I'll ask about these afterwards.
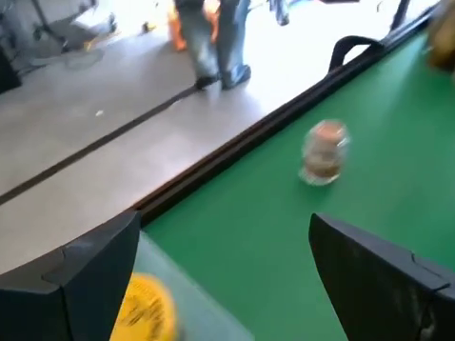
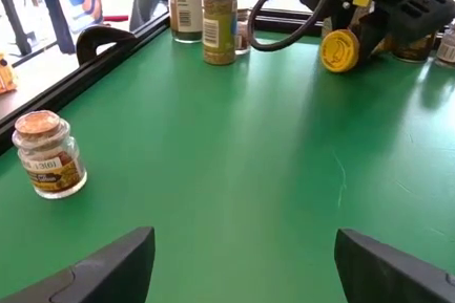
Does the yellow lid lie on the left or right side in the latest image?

right

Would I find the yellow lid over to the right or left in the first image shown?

left

